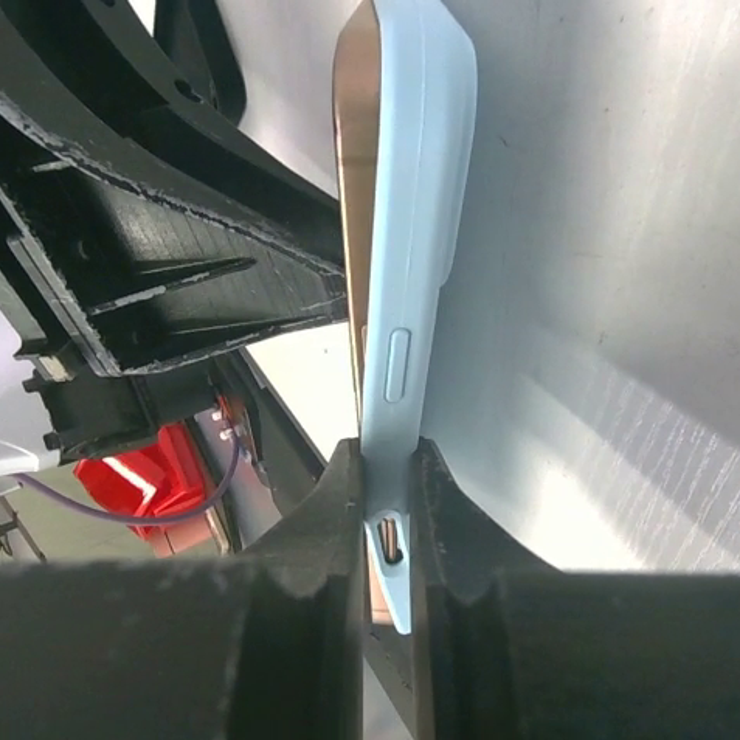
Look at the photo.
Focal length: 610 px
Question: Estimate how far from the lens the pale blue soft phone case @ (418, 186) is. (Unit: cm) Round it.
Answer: 10

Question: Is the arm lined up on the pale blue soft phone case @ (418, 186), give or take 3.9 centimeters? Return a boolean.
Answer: False

